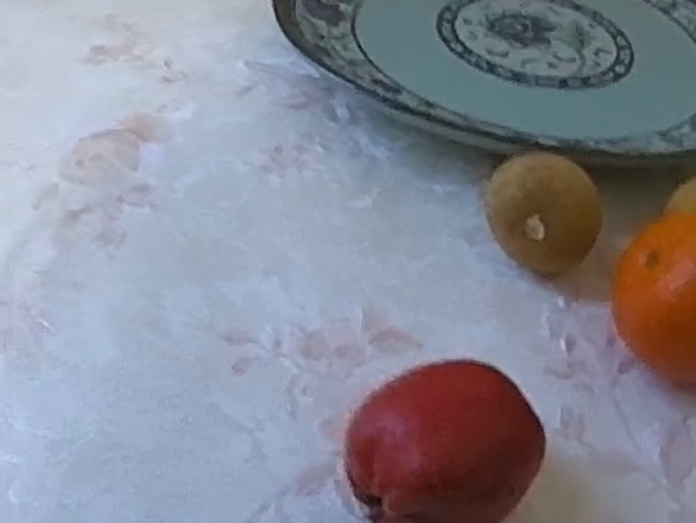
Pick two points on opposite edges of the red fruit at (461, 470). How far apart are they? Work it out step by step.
Real size ≈ 2.9 cm
Edge pixels: (379, 388), (506, 516)
Size in the image = √((506 - 379)² + (516 - 388)²) = 180 px
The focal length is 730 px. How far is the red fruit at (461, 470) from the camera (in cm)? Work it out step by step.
Distance = focal length × real size / size in the image = 730 × 2.9 / 180 = 11.8 cm
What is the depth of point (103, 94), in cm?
20.5
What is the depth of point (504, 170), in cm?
15.9
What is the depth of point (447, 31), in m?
0.22
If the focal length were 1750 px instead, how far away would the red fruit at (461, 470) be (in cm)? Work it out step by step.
Distance = focal length × real size / size in the image = 1750 × 2.9 / 180 = 28.2 cm
